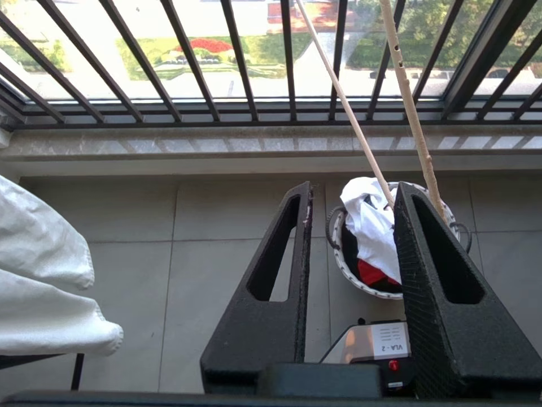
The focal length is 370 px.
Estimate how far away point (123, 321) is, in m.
1.374
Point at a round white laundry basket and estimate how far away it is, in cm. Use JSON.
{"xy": [374, 293], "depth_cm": 109.2}
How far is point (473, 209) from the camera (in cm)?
152.6
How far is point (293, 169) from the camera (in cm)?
145.7
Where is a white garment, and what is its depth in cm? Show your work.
Pixel: (369, 219)
Endpoints: (361, 177), (378, 268)
Apparent size = √((378 - 361)² + (268 - 177)²) = 93 px
Actual size ≈ 28.2 cm
Distance = focal length × actual size / apparent size = 370 × 28.2 / 93 = 112.2 cm
